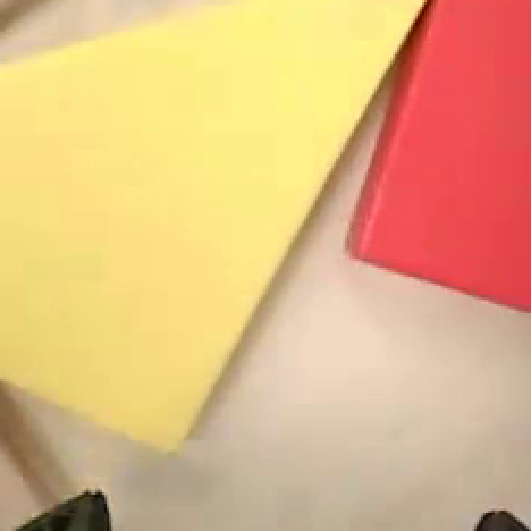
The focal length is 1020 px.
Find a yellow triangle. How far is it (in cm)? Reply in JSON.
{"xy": [57, 189], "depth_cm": 12.1}
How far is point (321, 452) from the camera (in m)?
0.139
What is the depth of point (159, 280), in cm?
12.8
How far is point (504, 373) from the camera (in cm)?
13.9
